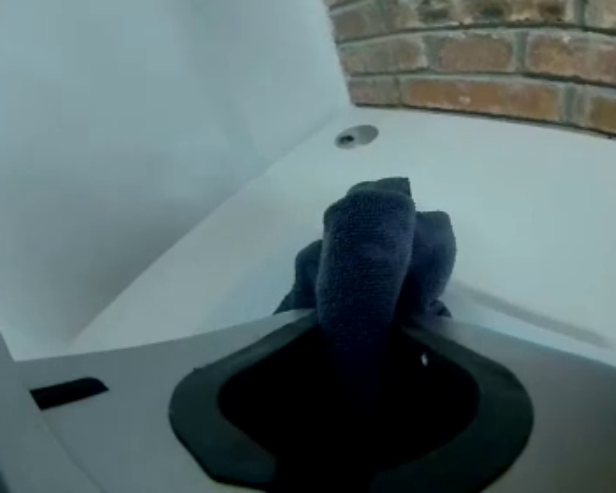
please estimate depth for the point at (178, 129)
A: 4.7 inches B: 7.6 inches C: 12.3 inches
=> C
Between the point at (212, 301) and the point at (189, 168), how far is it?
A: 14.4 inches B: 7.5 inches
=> B
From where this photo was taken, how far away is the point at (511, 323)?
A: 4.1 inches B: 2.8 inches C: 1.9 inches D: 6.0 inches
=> D
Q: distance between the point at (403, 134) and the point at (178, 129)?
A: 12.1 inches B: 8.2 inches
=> A
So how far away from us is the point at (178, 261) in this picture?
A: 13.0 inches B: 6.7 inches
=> A
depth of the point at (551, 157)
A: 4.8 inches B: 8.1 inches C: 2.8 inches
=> B
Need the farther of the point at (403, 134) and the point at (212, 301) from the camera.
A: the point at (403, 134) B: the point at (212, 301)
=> A
